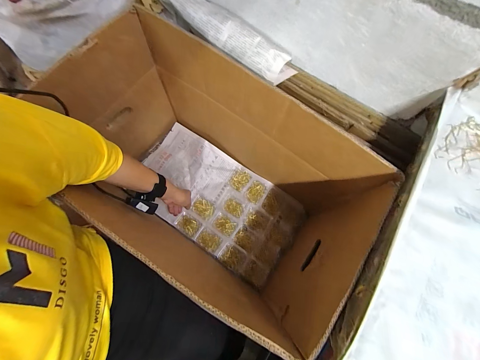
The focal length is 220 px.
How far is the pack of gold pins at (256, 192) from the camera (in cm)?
73.7
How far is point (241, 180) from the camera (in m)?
0.744
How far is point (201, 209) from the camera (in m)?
0.718
